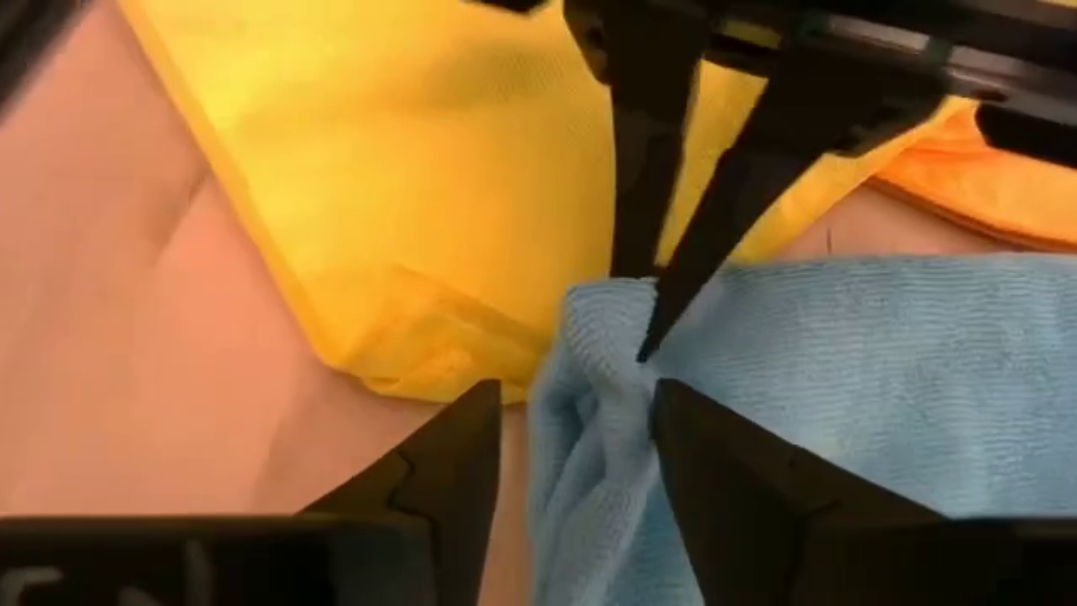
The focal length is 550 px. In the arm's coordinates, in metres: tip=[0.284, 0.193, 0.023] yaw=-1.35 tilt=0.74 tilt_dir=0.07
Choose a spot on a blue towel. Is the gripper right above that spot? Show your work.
Blue towel: at (896, 361)
Spot straight below the gripper: (566, 418)
Offset right in the image ≈ 0.090 m
Offset up in the image ≈ 0.017 m
Image right, in the arm's axes = (cos(yaw), sin(yaw)) = (cos(-1.35), sin(-1.35)) = (0.219, -0.976)
Image up, in the arm's axes = (-sin(yaw), cos(yaw)) = (0.976, 0.219)
Move = offset right × image right + offset up × image up = 0.090 × (0.219, -0.976) + 0.017 × (0.976, 0.219) = (0.036, -0.084) m
New position = tip + move = (0.284, 0.193) + (0.036, -0.084) = (0.320, 0.109) m
Length of the move = √(0.036² + (-0.084)²) = 0.091 m
Lined up (within 0.02 m)? 0.091 ≥ 0.02, so no
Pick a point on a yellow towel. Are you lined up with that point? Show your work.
Yellow towel: at (397, 118)
Spot straight below the gripper: (566, 418)
Offset right in the image ≈ -0.049 m
Offset up in the image ≈ 0.092 m
Image right, in the arm's axes = (cos(yaw), sin(yaw)) = (cos(-1.35), sin(-1.35)) = (0.219, -0.976)
Image up, in the arm's axes = (-sin(yaw), cos(yaw)) = (0.976, 0.219)
Move = offset right × image right + offset up × image up = -0.049 × (0.219, -0.976) + 0.092 × (0.976, 0.219) = (0.079, 0.068) m
New position = tip + move = (0.284, 0.193) + (0.079, 0.068) = (0.363, 0.261) m
Length of the move = √(0.079² + 0.068²) = 0.104 m
Lined up (within 0.02 m)? 0.104 ≥ 0.02, so no
